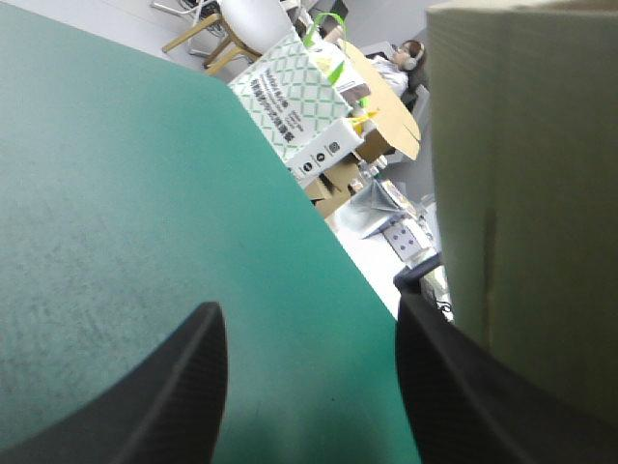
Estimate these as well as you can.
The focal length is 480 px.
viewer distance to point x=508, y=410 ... 6.9 cm
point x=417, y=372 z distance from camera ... 10.0 cm
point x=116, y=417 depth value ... 7.1 cm
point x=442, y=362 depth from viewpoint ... 8.6 cm
